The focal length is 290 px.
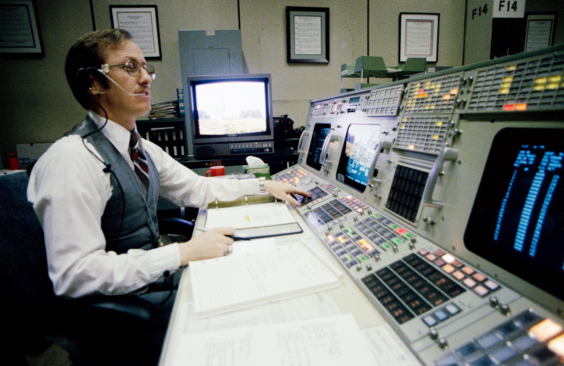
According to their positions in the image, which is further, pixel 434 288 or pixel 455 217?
pixel 455 217

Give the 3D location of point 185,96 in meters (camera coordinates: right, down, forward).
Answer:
(-0.75, -0.67, 2.27)

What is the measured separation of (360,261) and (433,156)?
1.12 ft

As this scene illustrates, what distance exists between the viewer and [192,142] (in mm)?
2062

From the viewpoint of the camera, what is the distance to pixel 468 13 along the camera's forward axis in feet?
9.76

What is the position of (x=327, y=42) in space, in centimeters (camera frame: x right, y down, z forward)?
(45, -138, 286)

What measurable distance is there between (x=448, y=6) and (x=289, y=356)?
144 inches

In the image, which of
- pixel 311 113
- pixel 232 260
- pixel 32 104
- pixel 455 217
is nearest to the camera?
pixel 455 217

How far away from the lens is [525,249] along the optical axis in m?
0.53

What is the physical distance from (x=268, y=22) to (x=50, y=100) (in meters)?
2.15

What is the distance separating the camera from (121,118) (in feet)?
3.54

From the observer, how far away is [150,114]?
2369mm

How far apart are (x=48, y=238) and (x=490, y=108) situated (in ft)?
3.65

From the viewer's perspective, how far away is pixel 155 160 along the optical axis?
132 cm

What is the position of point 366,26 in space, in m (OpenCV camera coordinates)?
(0.84, -1.56, 2.91)

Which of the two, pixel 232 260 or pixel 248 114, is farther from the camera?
pixel 248 114

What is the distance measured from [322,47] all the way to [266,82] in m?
1.15

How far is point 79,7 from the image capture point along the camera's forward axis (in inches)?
101

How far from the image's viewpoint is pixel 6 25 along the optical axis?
8.25 ft

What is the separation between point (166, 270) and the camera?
827mm

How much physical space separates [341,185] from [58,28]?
2.95 metres

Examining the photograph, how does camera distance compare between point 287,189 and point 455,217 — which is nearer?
point 455,217

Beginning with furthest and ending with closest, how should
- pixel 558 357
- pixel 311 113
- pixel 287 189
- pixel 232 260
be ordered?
1. pixel 311 113
2. pixel 287 189
3. pixel 232 260
4. pixel 558 357
